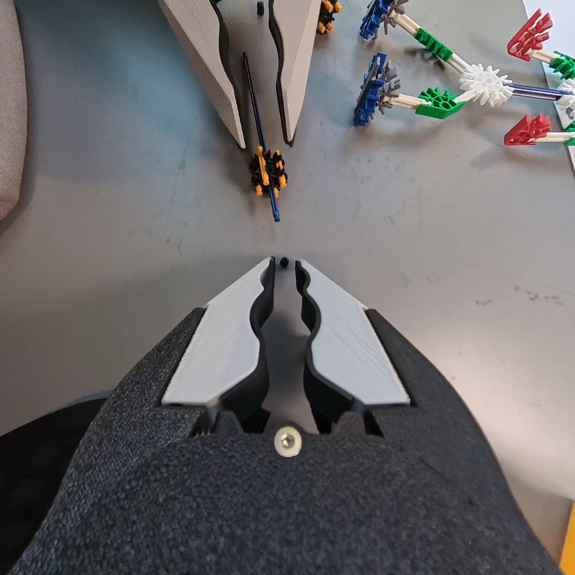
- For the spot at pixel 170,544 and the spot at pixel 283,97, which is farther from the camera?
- The spot at pixel 283,97 is more distant.
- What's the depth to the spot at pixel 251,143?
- Roughly 168 mm.
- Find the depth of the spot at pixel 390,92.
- I'd estimate 157 mm.
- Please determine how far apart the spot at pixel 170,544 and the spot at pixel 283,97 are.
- Looks like 163 mm.
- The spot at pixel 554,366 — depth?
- It's 161 mm away.
